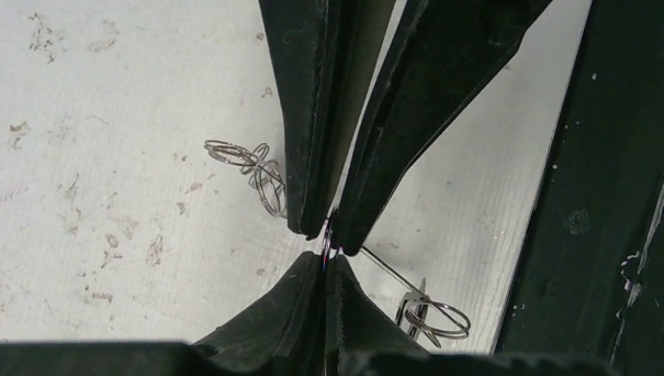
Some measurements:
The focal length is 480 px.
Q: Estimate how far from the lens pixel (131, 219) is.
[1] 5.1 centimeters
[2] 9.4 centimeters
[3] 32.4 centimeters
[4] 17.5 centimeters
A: [3] 32.4 centimeters
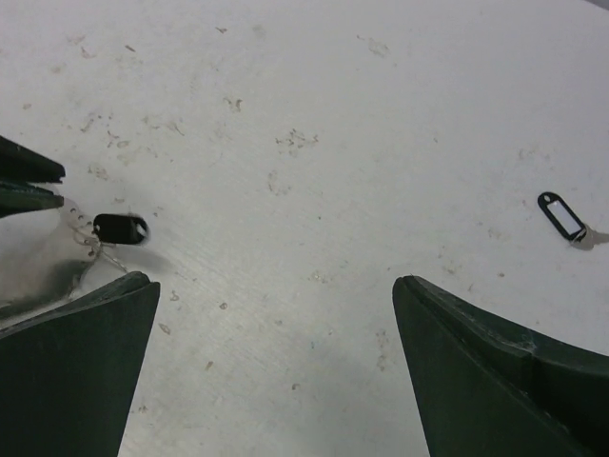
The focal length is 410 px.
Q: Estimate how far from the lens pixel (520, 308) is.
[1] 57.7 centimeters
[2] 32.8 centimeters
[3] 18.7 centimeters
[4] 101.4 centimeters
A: [2] 32.8 centimeters
